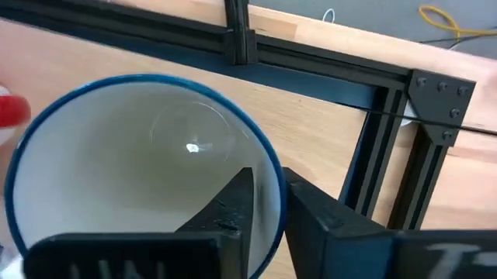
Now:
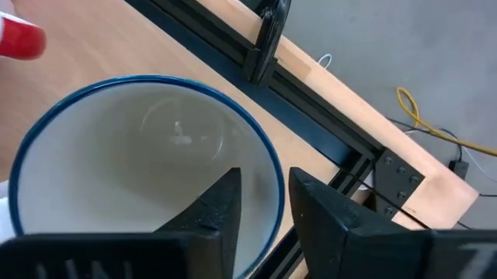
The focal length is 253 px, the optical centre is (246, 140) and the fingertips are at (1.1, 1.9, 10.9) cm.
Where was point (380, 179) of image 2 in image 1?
[422, 105]
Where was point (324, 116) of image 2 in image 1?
[332, 66]
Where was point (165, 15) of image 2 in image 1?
[129, 38]
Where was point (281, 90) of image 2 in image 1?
[273, 59]
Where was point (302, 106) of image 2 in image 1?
[302, 66]
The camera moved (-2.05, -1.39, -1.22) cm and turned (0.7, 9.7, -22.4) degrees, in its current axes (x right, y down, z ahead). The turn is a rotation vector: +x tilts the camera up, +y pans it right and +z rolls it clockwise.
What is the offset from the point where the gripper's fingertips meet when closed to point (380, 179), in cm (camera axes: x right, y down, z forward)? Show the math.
Same point in image 1: (422, 105)
Lens distortion: small
With the camera's turn undone = (422, 105) rotated by (-0.7, -9.7, 22.4) degrees = (365, 167)
Disparity in x = 365 − 380 = -15 px
Pixels from centre = 365 − 246 = 119 px
Depth = (focal length × move right − pixels from centre × move ahead) / disparity = (253 × (-2.05) − 119 × (-1.22)) / (-15) = (-518.65 − (-145.18)) / (-15) = -373.47 / (-15) = 24.9 cm
Right of the camera = (x − centre x) × depth / focal length = (380 − 246) × 24.9 / 253 = 13.2 cm
Down from the camera = (y − centre y) × depth / focal length = (179 − 140) × 24.9 / 253 = 3.8 cm
From the fingertips = (right, down, depth) − fingertips = (13.2, 3.8, 24.9) − (1.1, 1.9, 10.9) = (12.1, 1.9, 14.0) cm
If I closed now, would that point be between the fingertips? no
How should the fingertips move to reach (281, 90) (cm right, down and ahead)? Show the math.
Same point in image 1: (273, 59)
Lens distortion: small
With the camera's turn undone = (273, 59) rotated by (-0.7, -9.7, 22.4) degrees = (259, 71)
Disparity in x = 259 − 281 = -22 px
Pixels from centre = 259 − 246 = 13 px
Depth = (focal length × move right − pixels from centre × move ahead) / disparity = (253 × (-2.05) − 13 × (-1.22)) / (-22) = (-518.65 − (-15.86)) / (-22) = -502.79 / (-22) = 22.9 cm
Right of the camera = (x − centre x) × depth / focal length = (281 − 246) × 22.9 / 253 = 3.2 cm
Down from the camera = (y − centre y) × depth / focal length = (90 − 140) × 22.9 / 253 = -4.5 cm
From the fingertips = (right, down, depth) − fingertips = (3.2, -4.5, 22.9) − (1.1, 1.9, 10.9) = (2.1, -6.4, 12.0) cm
If I closed now, would that point be between the fingertips? no
